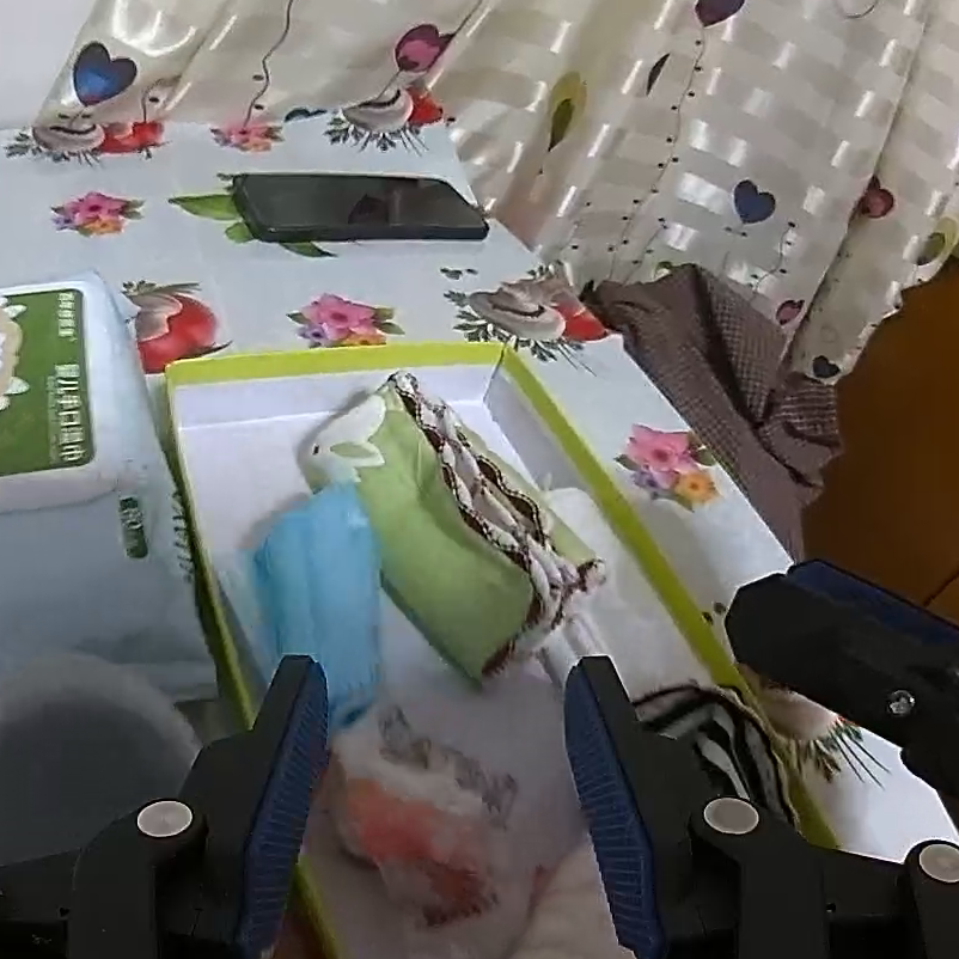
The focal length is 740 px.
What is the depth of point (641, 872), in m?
0.073
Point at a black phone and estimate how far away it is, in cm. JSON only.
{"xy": [287, 208], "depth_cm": 41.9}
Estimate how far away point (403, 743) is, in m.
0.193
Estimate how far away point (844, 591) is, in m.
0.170
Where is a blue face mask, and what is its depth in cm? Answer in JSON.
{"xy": [313, 597], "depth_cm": 20.1}
